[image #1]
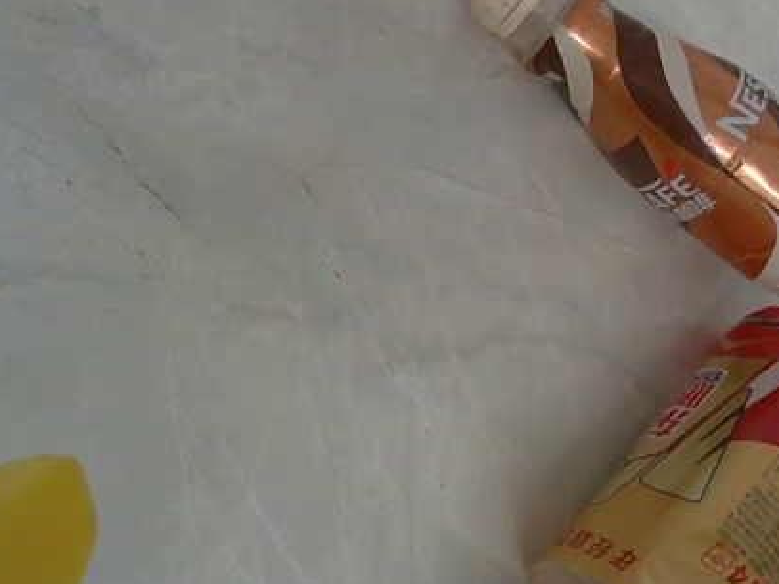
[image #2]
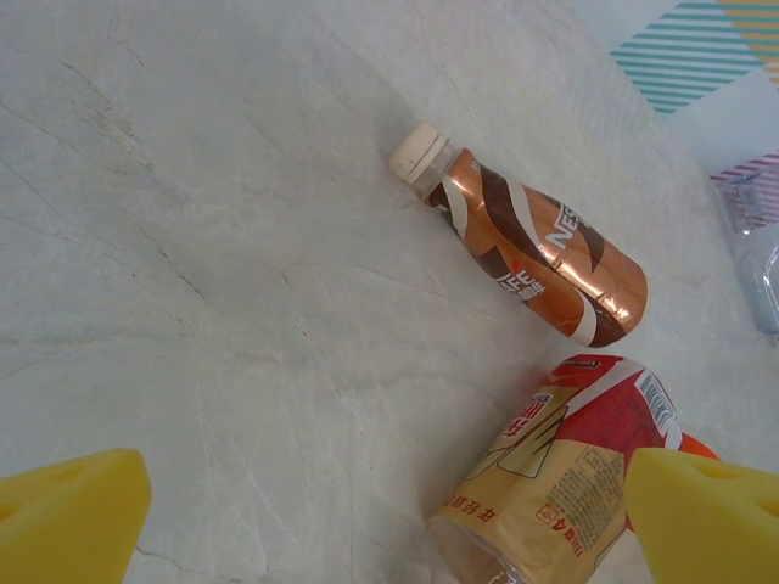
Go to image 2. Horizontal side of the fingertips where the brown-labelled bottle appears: right
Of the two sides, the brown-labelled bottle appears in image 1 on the right.
